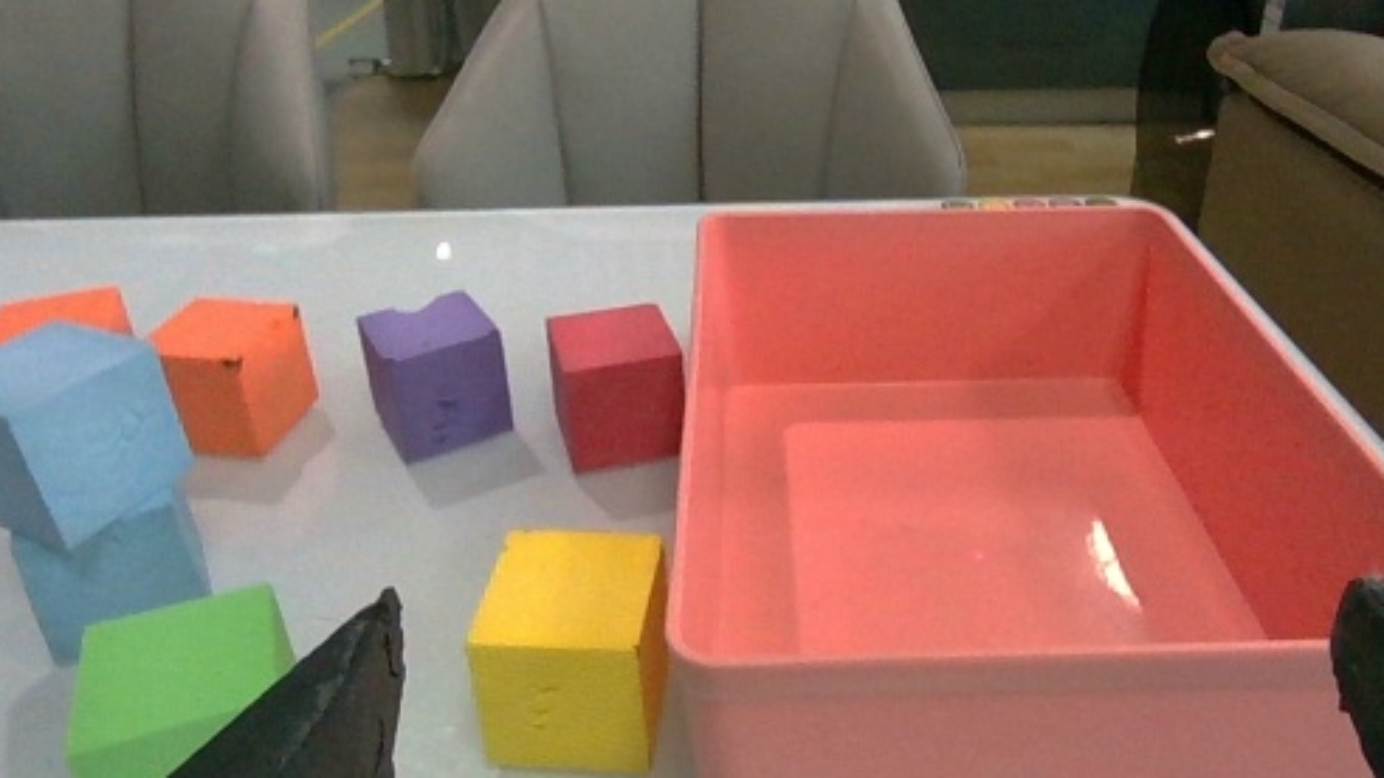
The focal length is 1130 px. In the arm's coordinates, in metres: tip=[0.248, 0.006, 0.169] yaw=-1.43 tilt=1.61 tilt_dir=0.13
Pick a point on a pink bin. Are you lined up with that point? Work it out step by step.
Pink bin: pixel (1013, 734)
Going straight down, the gripper lands: below the picture
Error right in the picture ≈ 0.070 m
Error up in the picture ≈ 0.166 m
Picture right, in the arm's axes = (cos(yaw), sin(yaw)) = (cos(-1.43), sin(-1.43)) = (0.140, -0.990)
Picture up, in the arm's axes = (-sin(yaw), cos(yaw)) = (0.990, 0.140)
Move = error right × picture right + error up × picture up = 0.070 × (0.140, -0.990) + 0.166 × (0.990, 0.140) = (0.174, -0.046) m
Target = tip + move = (0.248, 0.006) + (0.174, -0.046) = (0.422, -0.040) m
Distance to move = √(0.174² + (-0.046)²) = 0.180 m
Lined up (within 0.02 m)? 0.180 ≥ 0.02, so no
